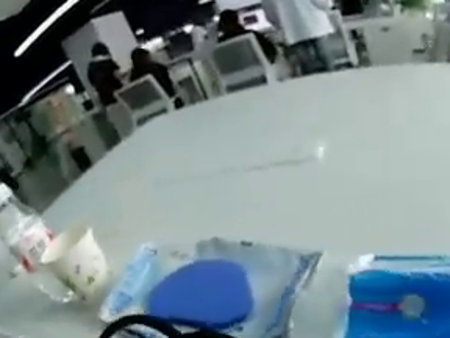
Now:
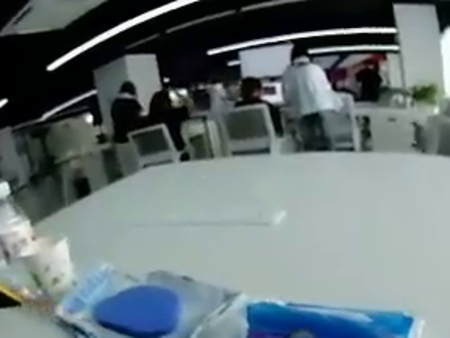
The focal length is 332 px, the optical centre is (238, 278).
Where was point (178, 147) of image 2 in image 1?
[170, 94]
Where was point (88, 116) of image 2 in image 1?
[68, 87]
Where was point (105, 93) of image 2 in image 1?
[80, 60]
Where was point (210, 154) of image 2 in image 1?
[203, 94]
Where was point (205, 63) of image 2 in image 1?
[177, 7]
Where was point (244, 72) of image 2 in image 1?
[220, 7]
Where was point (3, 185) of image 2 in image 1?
[1, 188]
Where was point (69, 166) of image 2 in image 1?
[62, 141]
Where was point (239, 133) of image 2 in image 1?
[230, 67]
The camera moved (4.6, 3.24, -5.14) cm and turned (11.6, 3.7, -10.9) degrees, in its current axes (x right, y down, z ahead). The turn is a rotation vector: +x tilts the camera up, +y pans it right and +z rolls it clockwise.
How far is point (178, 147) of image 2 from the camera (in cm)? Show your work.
Match in image 1: (170, 94)
Lens distortion: too large to triangulate
Estimated depth ≈ 320.2 cm
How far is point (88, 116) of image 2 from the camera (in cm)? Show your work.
Match in image 1: (68, 87)
Lens distortion: too large to triangulate
Estimated depth ≈ 480.4 cm
